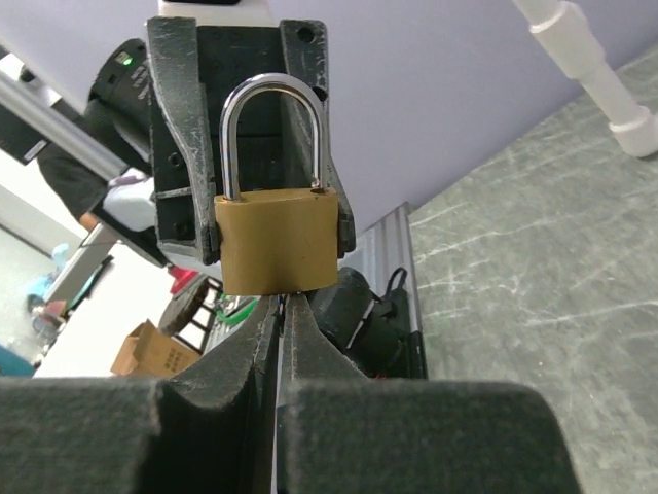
Q1. 20 mm wide hole, the padlock pass or not
Yes or no?
A1. no

Q2. Could you estimate how far the padlock is from the camera, in mm?
A2. 129 mm

Q3. How big is the padlock along its longest side, in mm?
A3. 65 mm

Q4. What is the Euclidean distance between the padlock seen at <277, 223> and the shackle seen at <283, 82>, in mm?
A4. 42 mm

Q5. From the camera, how far is the shackle, in mm?
A5. 131 mm

